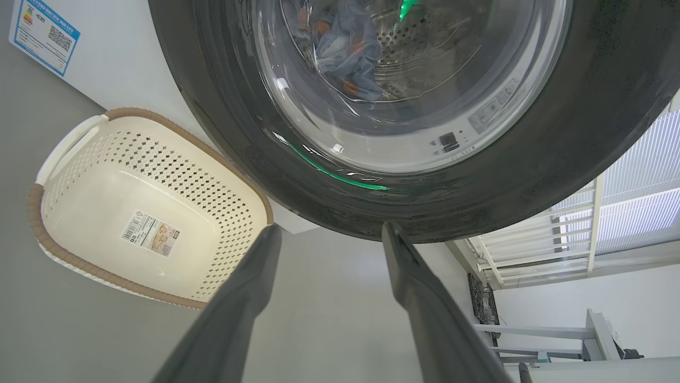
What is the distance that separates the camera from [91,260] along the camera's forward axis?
353mm

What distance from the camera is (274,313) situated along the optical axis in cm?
56.8

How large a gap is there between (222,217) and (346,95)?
335mm

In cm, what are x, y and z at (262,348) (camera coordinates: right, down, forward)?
(-15.5, 33.0, 51.9)

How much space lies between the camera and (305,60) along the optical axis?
369 mm

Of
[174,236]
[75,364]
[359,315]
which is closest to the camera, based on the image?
[75,364]

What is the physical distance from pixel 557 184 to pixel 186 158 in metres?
0.506

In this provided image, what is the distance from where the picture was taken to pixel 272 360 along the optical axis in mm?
529

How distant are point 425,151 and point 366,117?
10.9 centimetres

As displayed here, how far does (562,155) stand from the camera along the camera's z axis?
25.3 centimetres

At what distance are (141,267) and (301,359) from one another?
39.9 centimetres

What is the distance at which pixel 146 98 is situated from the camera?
376mm

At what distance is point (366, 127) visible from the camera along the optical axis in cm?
40.4

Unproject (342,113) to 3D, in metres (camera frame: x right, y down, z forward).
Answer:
(0.006, -0.112, 0.399)

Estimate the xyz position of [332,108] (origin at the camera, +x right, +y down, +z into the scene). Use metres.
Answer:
(-0.009, -0.118, 0.391)

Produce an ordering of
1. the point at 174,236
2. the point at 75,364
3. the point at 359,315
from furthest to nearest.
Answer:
the point at 359,315
the point at 174,236
the point at 75,364

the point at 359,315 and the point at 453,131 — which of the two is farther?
the point at 359,315

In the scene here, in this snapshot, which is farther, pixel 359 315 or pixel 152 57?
pixel 359 315

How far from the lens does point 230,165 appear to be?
0.444 meters

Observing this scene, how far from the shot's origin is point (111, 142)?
14.25 inches

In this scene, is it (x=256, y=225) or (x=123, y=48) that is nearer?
(x=123, y=48)

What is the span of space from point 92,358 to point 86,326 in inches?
1.66

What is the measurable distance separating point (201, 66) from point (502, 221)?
38.1cm
